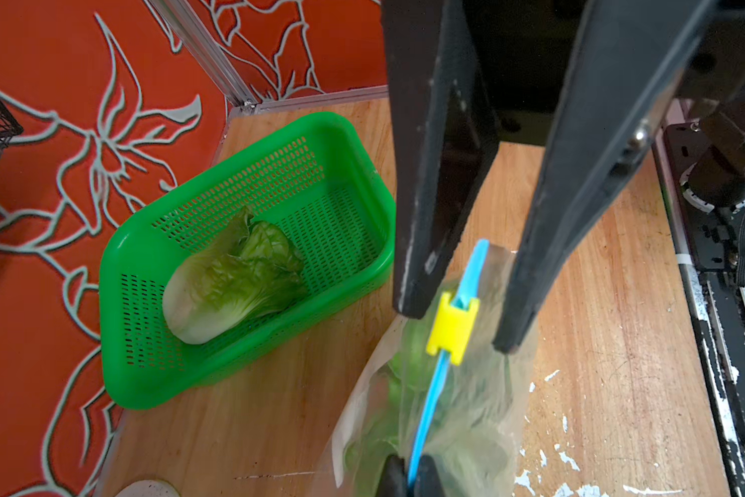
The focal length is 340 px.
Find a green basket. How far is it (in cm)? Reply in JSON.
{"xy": [307, 181], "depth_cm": 51.9}
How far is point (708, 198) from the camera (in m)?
0.39
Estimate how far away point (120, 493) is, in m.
0.41
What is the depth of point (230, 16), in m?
0.58
